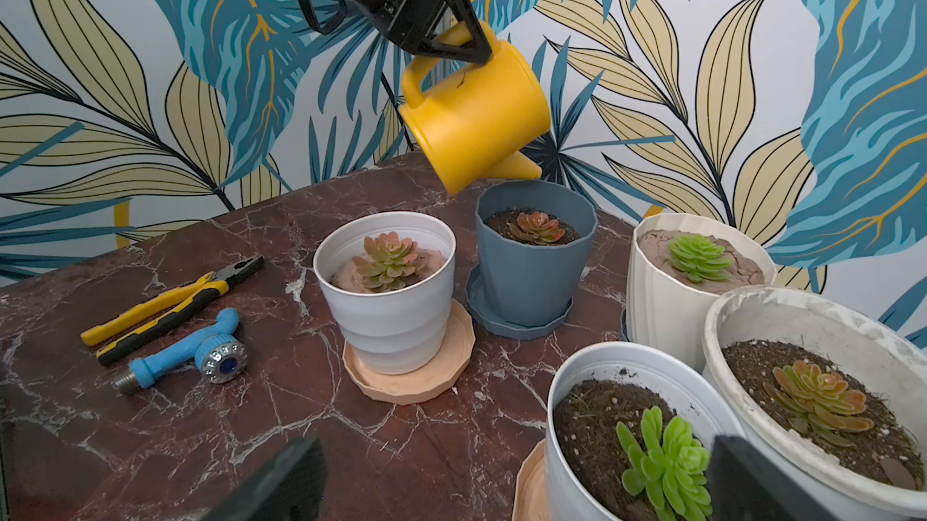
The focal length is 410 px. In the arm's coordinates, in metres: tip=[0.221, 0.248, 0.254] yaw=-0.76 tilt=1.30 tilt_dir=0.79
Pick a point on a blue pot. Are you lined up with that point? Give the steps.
Blue pot: at (532, 271)
Going straight down, the gripper lands: below the image
Gap right in the image ≈ 0.026 m
Gap up in the image ≈ 0.202 m
Image right, in the arm's axes = (cos(yaw), sin(yaw)) = (cos(-0.76), sin(-0.76)) = (0.725, -0.689)
Image up, in the arm's axes = (-sin(yaw), cos(yaw)) = (0.689, 0.725)
Move = gap right * image right + gap up * image up = 0.026 * (0.725, -0.689) + 0.202 * (0.689, 0.725) = (0.158, 0.129) m
Goal = tip + move = (0.221, 0.248) + (0.158, 0.129) = (0.379, 0.377) m
Length of the move = sqrt(0.158^2 + 0.129^2) = 0.204 m
Lined up (within 0.02 m)? 0.204 >= 0.02, so no
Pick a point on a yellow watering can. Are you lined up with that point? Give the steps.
Yellow watering can: at (478, 119)
Going straight down, the gripper lands: below the image
Gap right in the image ≈ -0.028 m
Gap up in the image ≈ 0.254 m
Image right, in the arm's axes = (cos(yaw), sin(yaw)) = (cos(-0.76), sin(-0.76)) = (0.725, -0.689)
Image up, in the arm's axes = (-sin(yaw), cos(yaw)) = (0.689, 0.725)
Move = gap right * image right + gap up * image up = -0.028 * (0.725, -0.689) + 0.254 * (0.689, 0.725) = (0.155, 0.203) m
Goal = tip + move = (0.221, 0.248) + (0.155, 0.203) = (0.376, 0.451) m
Length of the move = sqrt(0.155^2 + 0.203^2) = 0.255 m
Lined up (within 0.02 m)? 0.255 >= 0.02, so no
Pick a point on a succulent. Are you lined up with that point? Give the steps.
Succulent: at (535, 225)
Going straight down, the gripper lands: below the image
Gap right in the image ≈ 0.031 m
Gap up in the image ≈ 0.260 m
Image right, in the arm's axes = (cos(yaw), sin(yaw)) = (cos(-0.76), sin(-0.76)) = (0.725, -0.689)
Image up, in the arm's axes = (-sin(yaw), cos(yaw)) = (0.689, 0.725)
Move = gap right * image right + gap up * image up = 0.031 * (0.725, -0.689) + 0.260 * (0.689, 0.725) = (0.202, 0.167) m
Goal = tip + move = (0.221, 0.248) + (0.202, 0.167) = (0.423, 0.415) m
Length of the move = sqrt(0.202^2 + 0.167^2) = 0.262 m
Lined up (within 0.02 m)? 0.262 >= 0.02, so no
